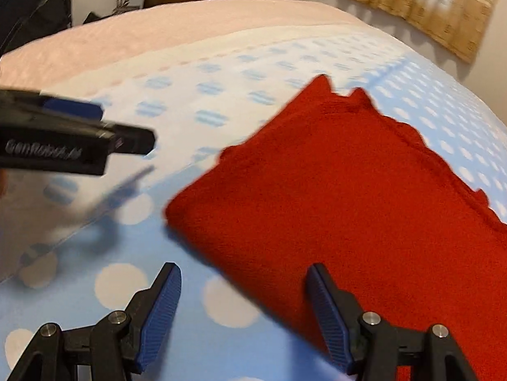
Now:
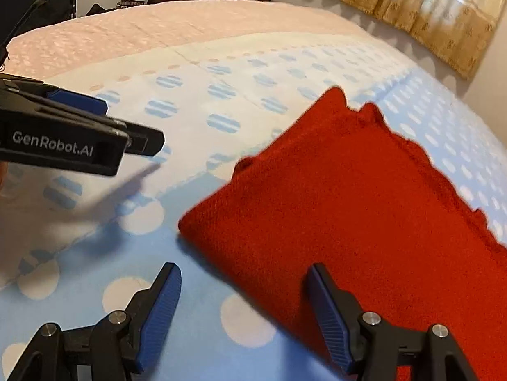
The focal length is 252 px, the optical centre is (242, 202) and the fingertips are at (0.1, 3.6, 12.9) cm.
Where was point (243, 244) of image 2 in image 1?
[226, 230]
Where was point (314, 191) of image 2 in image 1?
[300, 177]
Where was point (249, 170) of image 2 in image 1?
[231, 158]
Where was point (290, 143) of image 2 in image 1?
[274, 130]
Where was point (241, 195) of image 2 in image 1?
[224, 182]
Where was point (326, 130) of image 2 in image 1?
[311, 116]
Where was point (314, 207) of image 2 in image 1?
[302, 193]
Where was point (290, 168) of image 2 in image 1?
[275, 155]
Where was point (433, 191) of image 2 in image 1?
[429, 173]
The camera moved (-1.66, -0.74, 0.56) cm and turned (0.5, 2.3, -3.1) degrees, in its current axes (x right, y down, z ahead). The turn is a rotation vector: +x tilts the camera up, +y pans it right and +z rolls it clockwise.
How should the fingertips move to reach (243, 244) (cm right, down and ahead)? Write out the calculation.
Match in image 1: (226, 230)
Lens distortion: small
Corrected for the turn = (226, 230) rotated by (-0.5, -2.3, 3.1) degrees = (214, 231)
Shift in x = 214 - 243 = -29 px
Pixels from centre = 214 - 242 = -28 px
Depth = (focal length · move right - pixels from centre · move ahead) / shift = (252 · (-1.66) - (-28) · 0.56) / (-29) = (-418.32 - (-15.68)) / (-29) = -402.64 / (-29) = 13.9 cm
Right of the camera = (x - centre x) · depth / focal length = (243 - 242) · 13.9 / 252 = 0.1 cm
Down from the camera = (y - centre y) · depth / focal length = (244 - 202) · 13.9 / 252 = 2.3 cm
Offset = (right, down, depth) - fingertips = (0.1, 2.3, 13.9) - (0.1, 3.6, 12.9) = (0.0, -1.3, 1.0) cm
Would closing now pinch that exact spot? maybe
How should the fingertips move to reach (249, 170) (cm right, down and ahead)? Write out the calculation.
Match in image 1: (231, 158)
Lens distortion: small
Corrected for the turn = (231, 158) rotated by (-0.5, -2.3, 3.1) degrees = (223, 159)
Shift in x = 223 - 249 = -26 px
Pixels from centre = 223 - 242 = -19 px
Depth = (focal length · move right - pixels from centre · move ahead) / shift = (252 · (-1.66) - (-19) · 0.56) / (-26) = (-418.32 - (-10.64)) / (-26) = -407.68 / (-26) = 15.7 cm
Right of the camera = (x - centre x) · depth / focal length = (249 - 242) · 15.7 / 252 = 0.4 cm
Down from the camera = (y - centre y) · depth / focal length = (170 - 202) · 15.7 / 252 = -2.0 cm
Offset = (right, down, depth) - fingertips = (0.4, -2.0, 15.7) - (0.1, 3.6, 12.9) = (0.3, -5.6, 2.8) cm
Would closing now pinch that exact spot? no
